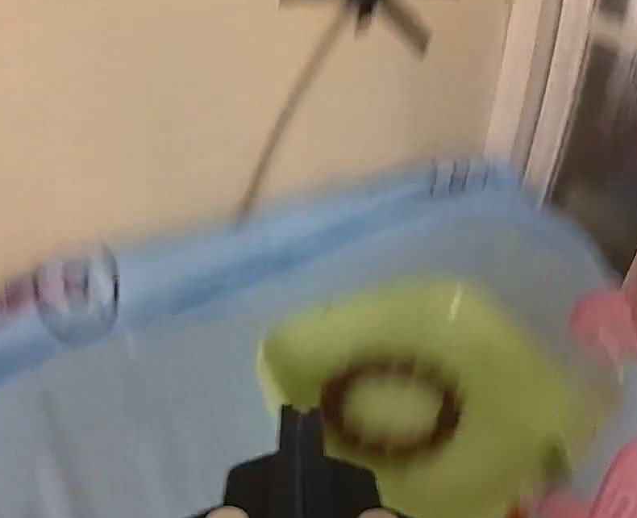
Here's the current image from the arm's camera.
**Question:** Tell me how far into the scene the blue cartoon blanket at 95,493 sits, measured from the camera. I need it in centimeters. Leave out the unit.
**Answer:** 25.5

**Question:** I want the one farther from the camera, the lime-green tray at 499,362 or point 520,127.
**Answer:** point 520,127

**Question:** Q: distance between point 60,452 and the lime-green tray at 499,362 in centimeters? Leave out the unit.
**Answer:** 30.5

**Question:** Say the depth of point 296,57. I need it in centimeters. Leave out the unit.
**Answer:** 39.6

